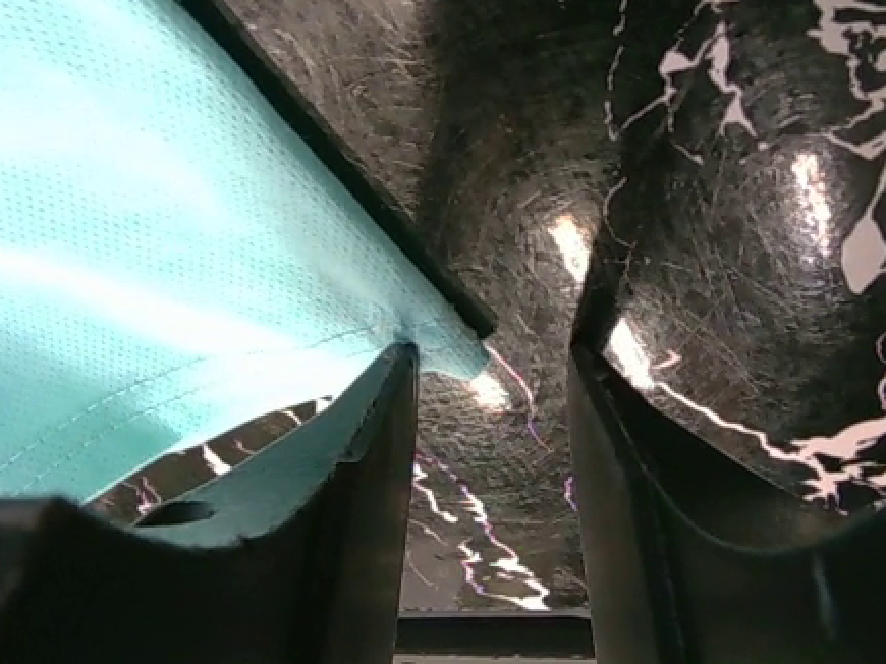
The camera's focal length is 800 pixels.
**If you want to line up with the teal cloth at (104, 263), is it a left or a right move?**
left

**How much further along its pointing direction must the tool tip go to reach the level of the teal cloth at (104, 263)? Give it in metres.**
0.006

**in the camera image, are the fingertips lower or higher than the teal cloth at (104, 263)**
lower

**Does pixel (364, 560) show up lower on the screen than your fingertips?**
yes

